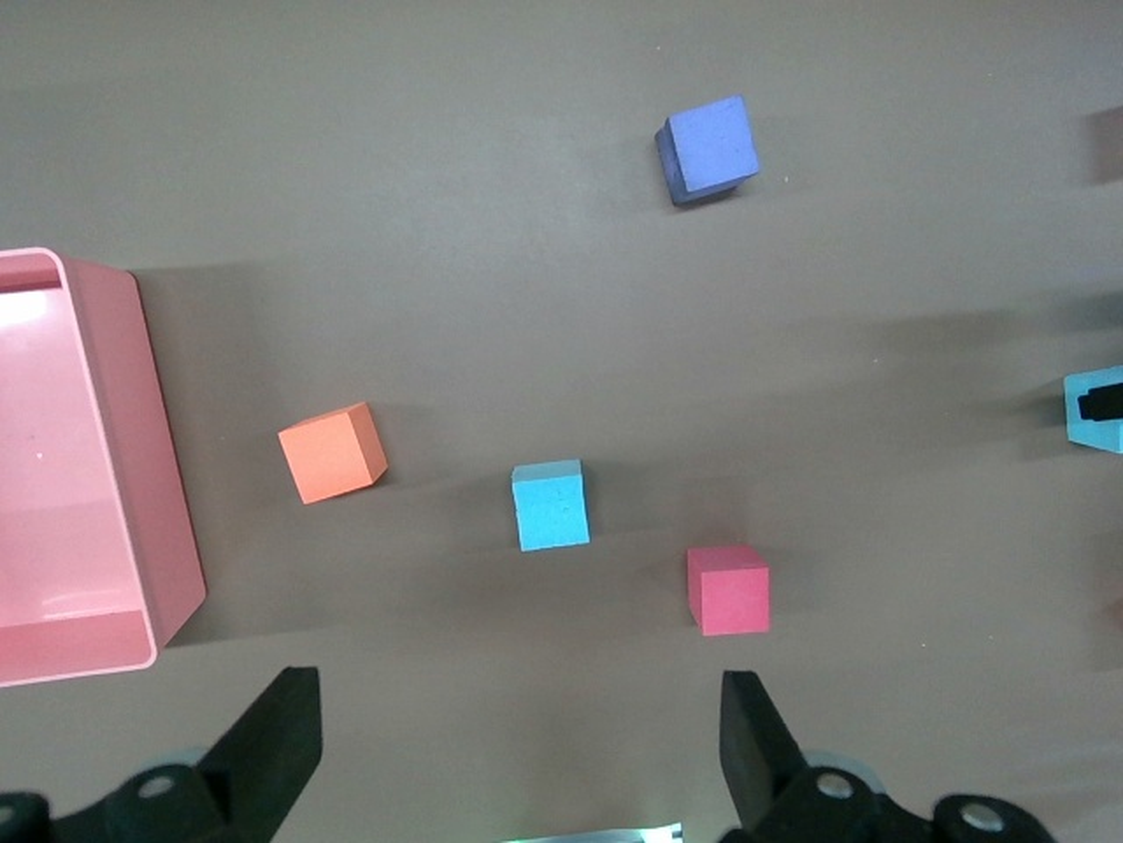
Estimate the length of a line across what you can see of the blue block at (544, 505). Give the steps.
Actual size ≈ 5.5 cm
Opposite edges: (517, 509), (583, 501)
Size in pixels = √((583 − 517)² + (509 − 501)²) = 66 px
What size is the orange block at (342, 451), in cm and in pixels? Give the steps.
Actual size ≈ 7.7 cm
Opposite edges: (289, 469), (379, 439)
Size in pixels = √((379 − 289)² + (469 − 439)²) = 95 px
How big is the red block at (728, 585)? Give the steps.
Actual size ≈ 7.5 cm
Opposite edges: (726, 547), (732, 633)
Size in pixels = √((732 − 726)² + (633 − 547)²) = 86 px
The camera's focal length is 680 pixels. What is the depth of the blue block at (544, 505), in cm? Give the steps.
Distance = focal length × actual size / size in pixels = 680 × 5.5 / 66 = 56.7 cm
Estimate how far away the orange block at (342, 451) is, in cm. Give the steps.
Distance = focal length × actual size / size in pixels = 680 × 7.7 / 95 = 55.1 cm
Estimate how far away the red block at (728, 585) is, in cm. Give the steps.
Distance = focal length × actual size / size in pixels = 680 × 7.5 / 86 = 59.3 cm
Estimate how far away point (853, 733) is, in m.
0.679
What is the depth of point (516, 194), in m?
0.573
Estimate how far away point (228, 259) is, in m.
0.573
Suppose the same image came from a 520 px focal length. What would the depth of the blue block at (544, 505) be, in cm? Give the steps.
Distance = focal length × actual size / size in pixels = 520 × 5.5 / 66 = 43.3 cm
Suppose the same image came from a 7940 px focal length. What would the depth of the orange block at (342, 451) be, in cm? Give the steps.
Distance = focal length × actual size / size in pixels = 7940 × 7.7 / 95 = 643.6 cm
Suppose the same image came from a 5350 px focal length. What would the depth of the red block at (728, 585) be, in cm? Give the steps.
Distance = focal length × actual size / size in pixels = 5350 × 7.5 / 86 = 466.6 cm
